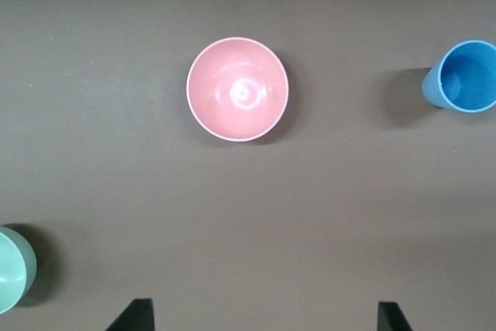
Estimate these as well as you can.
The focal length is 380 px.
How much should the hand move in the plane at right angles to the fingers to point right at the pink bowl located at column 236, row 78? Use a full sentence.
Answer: The alignment correction needed for the pink bowl located at column 236, row 78 in the tool frame is 0.068 meters left and 0.146 meters up.
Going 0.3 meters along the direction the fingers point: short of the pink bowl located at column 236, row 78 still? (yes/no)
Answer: yes
